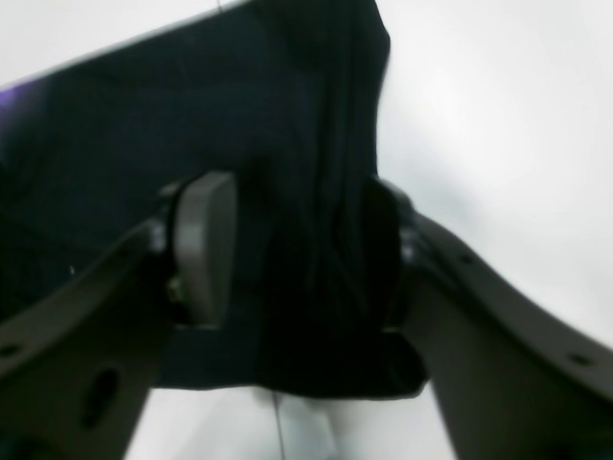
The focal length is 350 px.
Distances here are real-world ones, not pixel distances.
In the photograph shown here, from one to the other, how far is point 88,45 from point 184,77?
9.2 centimetres

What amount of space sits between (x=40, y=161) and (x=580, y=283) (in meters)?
0.29

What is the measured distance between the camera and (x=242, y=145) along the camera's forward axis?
16.9 centimetres

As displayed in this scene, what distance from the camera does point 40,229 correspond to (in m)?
0.19

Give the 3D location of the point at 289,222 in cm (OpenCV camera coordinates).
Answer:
(-0.8, -0.4, 16.7)

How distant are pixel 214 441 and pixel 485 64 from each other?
0.870 feet

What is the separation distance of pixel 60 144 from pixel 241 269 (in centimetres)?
12.0

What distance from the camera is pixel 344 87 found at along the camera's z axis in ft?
0.53

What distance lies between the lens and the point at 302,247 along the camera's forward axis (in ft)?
0.55

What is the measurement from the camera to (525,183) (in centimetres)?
17.6

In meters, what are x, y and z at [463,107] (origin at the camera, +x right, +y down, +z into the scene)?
(0.078, -0.061, 0.178)

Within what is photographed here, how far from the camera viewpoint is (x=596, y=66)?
0.17m

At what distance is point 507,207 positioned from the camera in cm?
17.8

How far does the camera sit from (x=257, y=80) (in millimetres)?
165

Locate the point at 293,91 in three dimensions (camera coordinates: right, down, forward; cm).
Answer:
(-0.6, -6.4, 16.2)

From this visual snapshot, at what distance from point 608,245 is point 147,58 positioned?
0.24m

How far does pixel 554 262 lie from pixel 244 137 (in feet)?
0.54

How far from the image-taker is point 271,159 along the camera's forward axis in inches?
6.55
